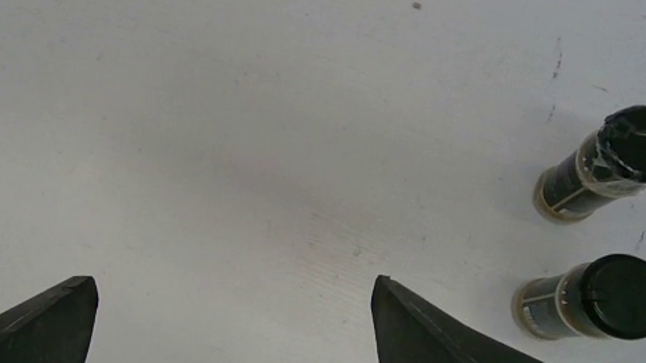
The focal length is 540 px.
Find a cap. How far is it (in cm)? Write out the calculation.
Location: (624, 290)
Endpoints: (625, 256), (625, 338)
Span in pixels = 338 - 256 = 82 px
Real span ~ 3.9 cm
Depth = focal length * real span / span in pixels = 540 * 3.9 / 82 = 25.7 cm
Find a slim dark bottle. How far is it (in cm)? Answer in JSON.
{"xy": [639, 148], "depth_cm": 26.6}
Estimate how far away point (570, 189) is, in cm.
32.0
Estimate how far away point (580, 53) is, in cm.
38.8
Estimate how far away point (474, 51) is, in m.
0.399
